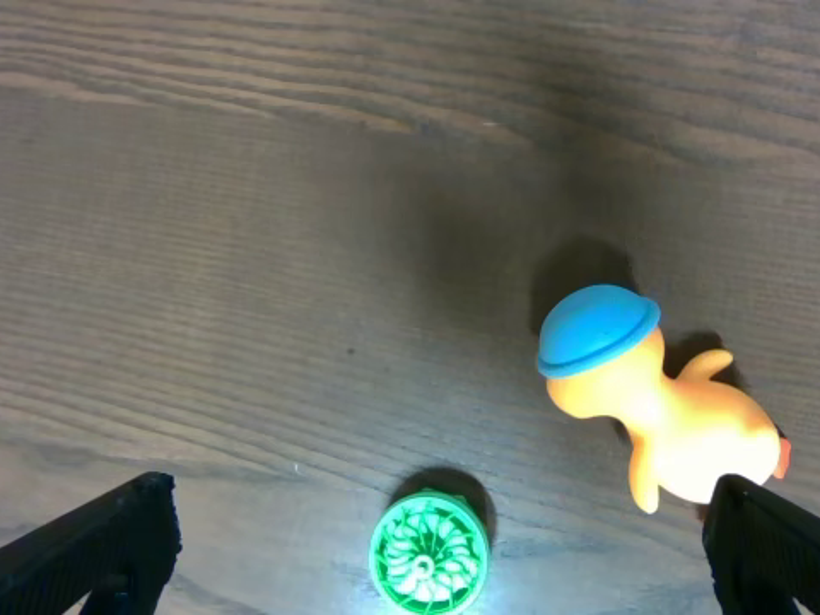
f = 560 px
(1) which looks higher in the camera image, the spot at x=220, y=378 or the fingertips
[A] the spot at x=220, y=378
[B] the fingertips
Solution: [A] the spot at x=220, y=378
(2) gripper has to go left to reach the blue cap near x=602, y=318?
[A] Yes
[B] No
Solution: [B] No
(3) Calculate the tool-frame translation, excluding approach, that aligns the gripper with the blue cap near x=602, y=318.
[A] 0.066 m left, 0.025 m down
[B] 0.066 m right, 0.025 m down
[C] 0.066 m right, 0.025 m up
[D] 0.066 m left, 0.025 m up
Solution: [B] 0.066 m right, 0.025 m down
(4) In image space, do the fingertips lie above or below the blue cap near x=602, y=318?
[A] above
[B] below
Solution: [B] below
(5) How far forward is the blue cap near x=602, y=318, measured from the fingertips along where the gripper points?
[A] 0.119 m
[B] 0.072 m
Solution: [A] 0.119 m
